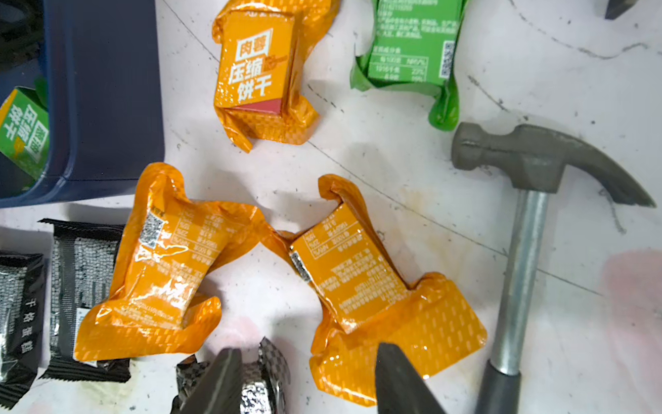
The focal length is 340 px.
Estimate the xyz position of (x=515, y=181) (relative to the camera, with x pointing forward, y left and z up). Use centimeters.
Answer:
(13.6, -7.0, 1.0)

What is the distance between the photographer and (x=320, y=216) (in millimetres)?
162

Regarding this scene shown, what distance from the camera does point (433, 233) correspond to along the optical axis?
153mm

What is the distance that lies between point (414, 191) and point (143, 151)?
0.13 m

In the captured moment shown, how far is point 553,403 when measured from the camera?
0.15m

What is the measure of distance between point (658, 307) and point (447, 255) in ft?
0.25

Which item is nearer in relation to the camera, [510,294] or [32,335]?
[510,294]

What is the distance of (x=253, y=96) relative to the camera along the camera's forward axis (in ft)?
0.46

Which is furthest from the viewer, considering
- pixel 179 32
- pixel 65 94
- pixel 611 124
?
pixel 179 32

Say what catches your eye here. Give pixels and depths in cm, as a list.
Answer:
- crumpled black packet (261, 399): 15.3 cm

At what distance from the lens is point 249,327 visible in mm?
172

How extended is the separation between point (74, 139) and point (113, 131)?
2.0 cm

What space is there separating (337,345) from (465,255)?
0.213 feet

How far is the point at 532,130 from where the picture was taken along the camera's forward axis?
0.13m

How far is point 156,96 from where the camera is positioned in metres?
0.17

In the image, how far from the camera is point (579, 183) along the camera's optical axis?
14.2cm

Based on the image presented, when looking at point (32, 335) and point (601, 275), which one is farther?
point (32, 335)

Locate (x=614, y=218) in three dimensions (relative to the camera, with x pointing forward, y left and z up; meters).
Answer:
(0.142, -0.109, -0.003)
